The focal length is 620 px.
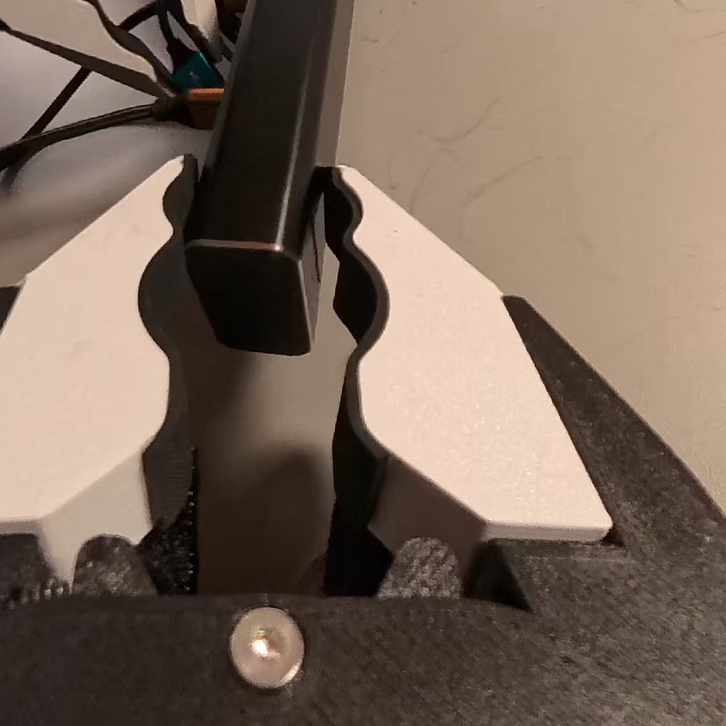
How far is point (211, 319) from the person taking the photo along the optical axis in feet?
0.448

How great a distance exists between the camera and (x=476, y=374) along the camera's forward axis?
87 mm

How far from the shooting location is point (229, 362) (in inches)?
7.28

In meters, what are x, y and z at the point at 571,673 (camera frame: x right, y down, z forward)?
(0.016, 0.023, 0.060)

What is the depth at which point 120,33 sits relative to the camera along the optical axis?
170 millimetres

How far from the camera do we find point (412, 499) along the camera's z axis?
0.075 meters

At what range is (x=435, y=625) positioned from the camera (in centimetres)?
6.0

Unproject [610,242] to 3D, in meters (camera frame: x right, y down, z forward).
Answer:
(0.065, -0.034, 0.174)

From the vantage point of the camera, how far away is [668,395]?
162 mm

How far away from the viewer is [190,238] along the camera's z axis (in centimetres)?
11.7

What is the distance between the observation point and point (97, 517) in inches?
2.67
